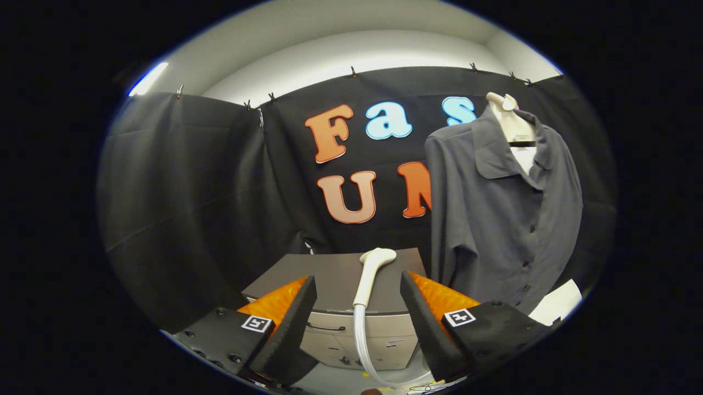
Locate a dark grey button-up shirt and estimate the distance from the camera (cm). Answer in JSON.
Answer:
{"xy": [502, 219], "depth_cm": 26.1}

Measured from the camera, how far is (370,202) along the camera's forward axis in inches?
39.79

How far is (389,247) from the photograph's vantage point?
1.035m

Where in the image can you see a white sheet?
(557, 303)

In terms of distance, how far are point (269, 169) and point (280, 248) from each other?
0.581 metres

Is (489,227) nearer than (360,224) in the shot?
Yes

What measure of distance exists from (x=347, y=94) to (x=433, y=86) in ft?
1.731

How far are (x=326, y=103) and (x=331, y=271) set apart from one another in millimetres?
1071

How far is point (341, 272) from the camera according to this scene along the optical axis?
1.743ft

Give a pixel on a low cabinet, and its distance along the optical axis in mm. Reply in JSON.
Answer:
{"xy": [329, 271], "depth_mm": 547}

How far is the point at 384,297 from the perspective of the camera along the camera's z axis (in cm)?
37.3

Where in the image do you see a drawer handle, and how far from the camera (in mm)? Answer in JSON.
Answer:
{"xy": [324, 327], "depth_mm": 385}

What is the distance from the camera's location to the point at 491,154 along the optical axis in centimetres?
25.1

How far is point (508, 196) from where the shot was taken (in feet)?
0.817

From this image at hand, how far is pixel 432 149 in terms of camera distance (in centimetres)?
32.2

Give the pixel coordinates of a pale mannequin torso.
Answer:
(511,123)

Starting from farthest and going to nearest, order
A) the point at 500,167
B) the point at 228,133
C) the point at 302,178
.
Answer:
the point at 302,178 → the point at 228,133 → the point at 500,167

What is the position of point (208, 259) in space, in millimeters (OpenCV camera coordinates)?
(-658, 281, 562)

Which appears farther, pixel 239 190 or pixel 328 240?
pixel 328 240

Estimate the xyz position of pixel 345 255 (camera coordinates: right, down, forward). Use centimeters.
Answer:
(-3.8, 21.6, 64.6)

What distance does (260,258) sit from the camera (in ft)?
2.842

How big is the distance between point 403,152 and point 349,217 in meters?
0.534
